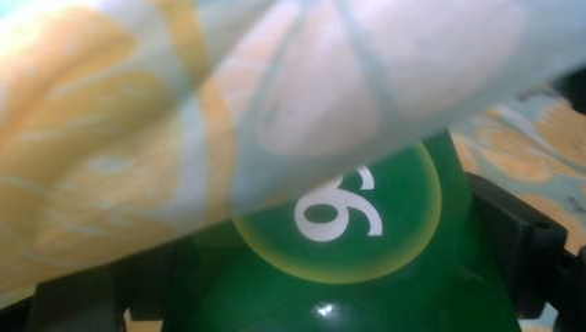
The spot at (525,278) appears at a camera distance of 65 millimeters.
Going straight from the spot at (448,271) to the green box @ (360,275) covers 20 millimeters.
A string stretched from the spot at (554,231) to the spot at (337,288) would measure 47 millimeters.
